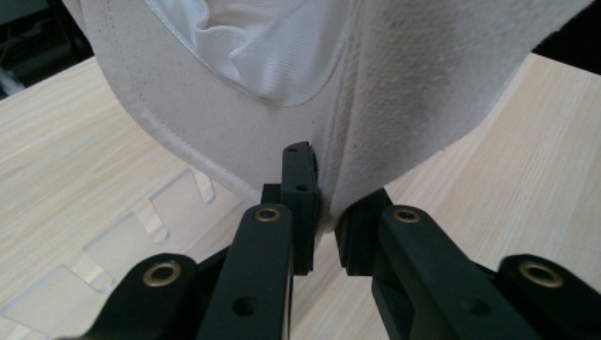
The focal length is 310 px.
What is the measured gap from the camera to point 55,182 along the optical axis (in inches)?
10.08

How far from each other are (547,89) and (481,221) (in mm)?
196

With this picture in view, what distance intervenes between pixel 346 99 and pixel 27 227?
0.917 ft

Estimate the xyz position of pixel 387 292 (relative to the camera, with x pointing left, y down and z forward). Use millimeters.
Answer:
(-22, 31, 79)

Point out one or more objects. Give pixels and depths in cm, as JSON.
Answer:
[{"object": "stitched hem", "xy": [184, 145], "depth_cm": 16.9}]

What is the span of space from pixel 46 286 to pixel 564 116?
42.2 cm

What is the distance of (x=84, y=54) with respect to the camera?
1.076 meters

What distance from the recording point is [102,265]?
164mm

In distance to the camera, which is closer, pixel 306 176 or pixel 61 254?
pixel 306 176

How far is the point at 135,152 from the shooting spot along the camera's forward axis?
0.902 feet

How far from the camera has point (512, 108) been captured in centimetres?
30.5

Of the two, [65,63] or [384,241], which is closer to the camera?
[384,241]

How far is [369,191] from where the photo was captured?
7.9 centimetres

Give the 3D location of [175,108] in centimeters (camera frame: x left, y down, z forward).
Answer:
(6.8, -3.3, 16.6)

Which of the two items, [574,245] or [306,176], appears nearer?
[306,176]

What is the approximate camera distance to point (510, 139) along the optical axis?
28.0 centimetres

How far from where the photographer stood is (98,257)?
15.9cm

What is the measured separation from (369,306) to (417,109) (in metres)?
0.170
